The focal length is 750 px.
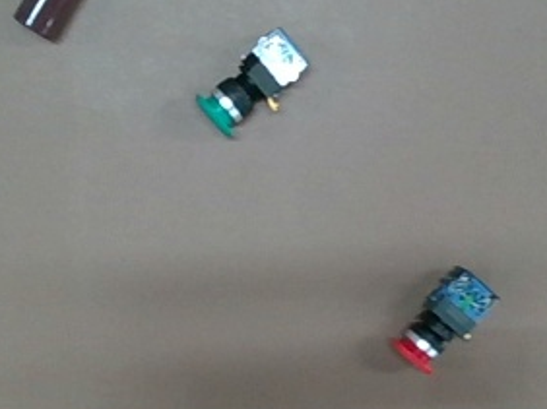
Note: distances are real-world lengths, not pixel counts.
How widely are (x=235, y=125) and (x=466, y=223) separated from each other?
18.7 centimetres

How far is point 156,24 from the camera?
0.545 meters

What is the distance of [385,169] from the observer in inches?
21.97

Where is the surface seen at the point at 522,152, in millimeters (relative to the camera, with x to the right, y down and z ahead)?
(184, -38, 558)

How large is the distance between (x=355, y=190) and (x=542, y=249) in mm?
148

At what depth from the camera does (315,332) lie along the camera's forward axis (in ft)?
1.868

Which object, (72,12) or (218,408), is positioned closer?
(72,12)

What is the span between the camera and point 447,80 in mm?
552

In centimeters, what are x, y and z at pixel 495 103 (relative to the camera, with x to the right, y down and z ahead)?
(16.2, -7.3, 55.5)

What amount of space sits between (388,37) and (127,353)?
306 millimetres

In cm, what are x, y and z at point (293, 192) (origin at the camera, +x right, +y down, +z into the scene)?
(1.5, -0.8, 55.9)

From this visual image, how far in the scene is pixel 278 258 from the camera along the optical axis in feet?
1.849

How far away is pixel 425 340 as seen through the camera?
54.5 cm

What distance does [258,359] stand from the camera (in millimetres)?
571

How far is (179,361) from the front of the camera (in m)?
0.570

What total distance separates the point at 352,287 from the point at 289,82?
160 mm

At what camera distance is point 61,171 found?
55.5 centimetres

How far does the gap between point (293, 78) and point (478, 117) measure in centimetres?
14.1

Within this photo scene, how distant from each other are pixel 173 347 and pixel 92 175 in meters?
0.144
